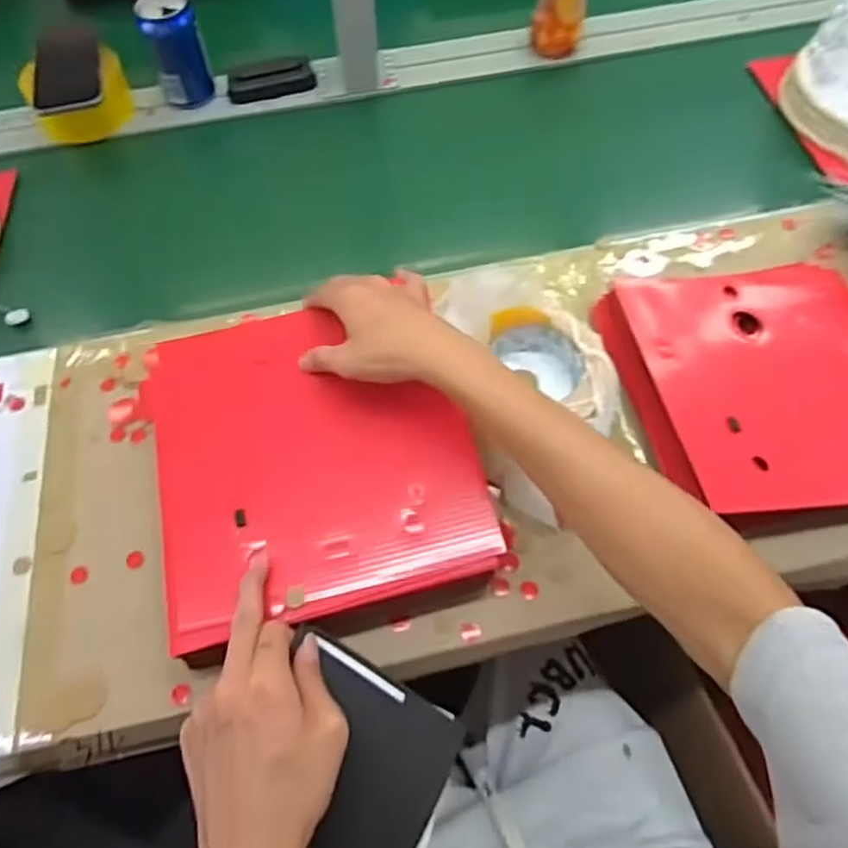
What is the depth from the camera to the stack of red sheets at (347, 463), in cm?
50.2
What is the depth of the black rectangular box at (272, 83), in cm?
81.8
